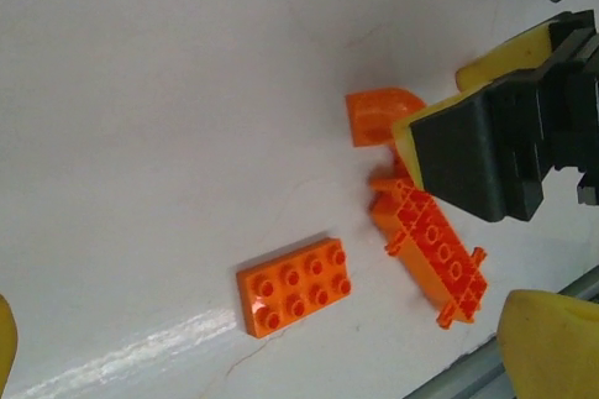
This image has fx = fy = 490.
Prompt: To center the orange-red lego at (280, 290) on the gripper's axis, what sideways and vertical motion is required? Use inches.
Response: 0.6 inches right; 4.0 inches down

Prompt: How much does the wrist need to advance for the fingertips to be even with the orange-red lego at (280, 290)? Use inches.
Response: ~4.5 inches

